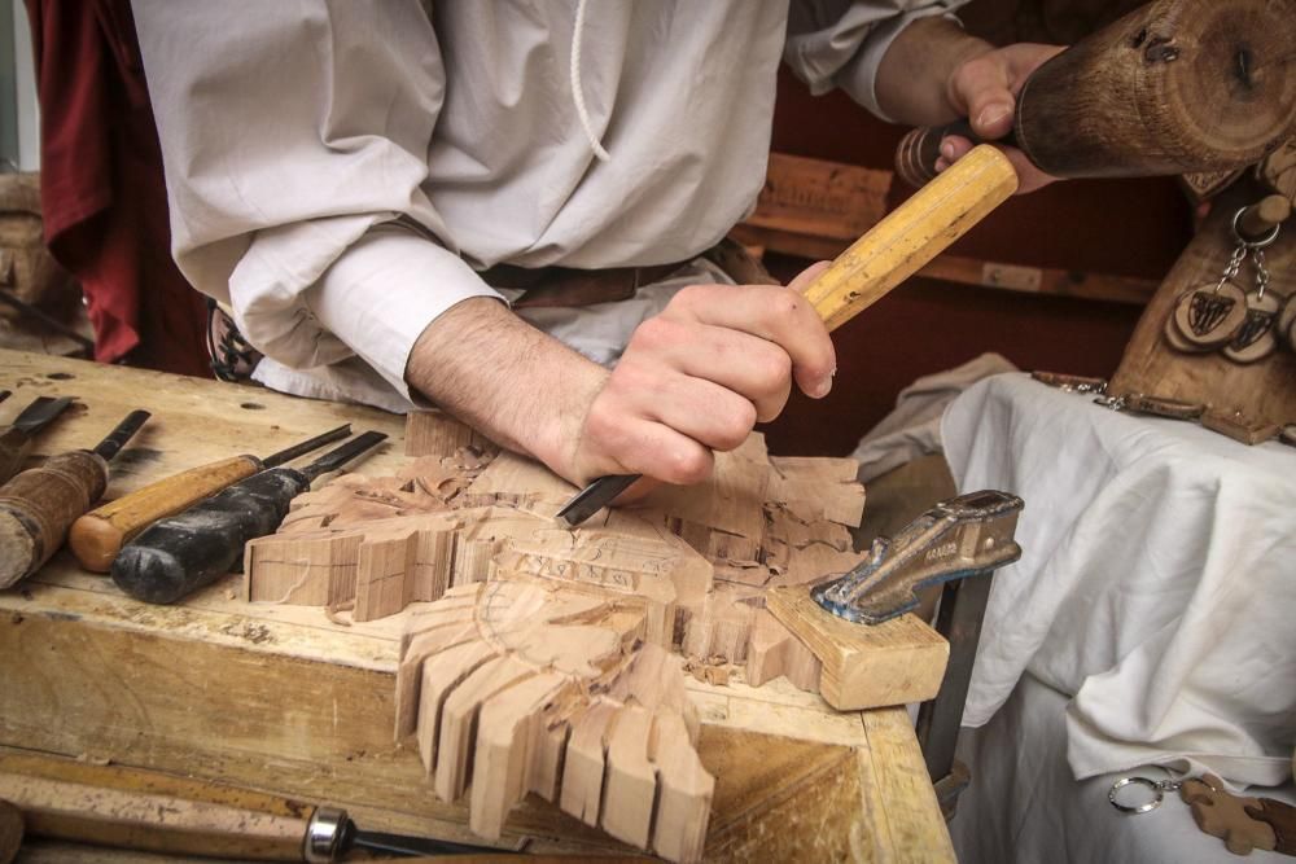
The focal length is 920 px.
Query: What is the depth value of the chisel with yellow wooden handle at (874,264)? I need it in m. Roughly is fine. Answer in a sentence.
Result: The camera sees the chisel with yellow wooden handle at (874,264) at a depth of 0.41 meters.
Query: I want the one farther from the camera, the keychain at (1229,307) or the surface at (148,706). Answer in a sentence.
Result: From the camera's viewpoint, the farther of the keychain at (1229,307) and the surface at (148,706) is the keychain at (1229,307).
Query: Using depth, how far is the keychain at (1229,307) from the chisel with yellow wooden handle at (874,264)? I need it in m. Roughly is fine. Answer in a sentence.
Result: The 3D distance between the keychain at (1229,307) and the chisel with yellow wooden handle at (874,264) comes to 0.37 meters.
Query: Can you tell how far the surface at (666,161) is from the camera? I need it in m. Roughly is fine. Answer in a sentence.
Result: The camera is separated from the surface at (666,161) by 0.57 meters.
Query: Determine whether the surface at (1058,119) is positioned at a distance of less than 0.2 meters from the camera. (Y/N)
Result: N
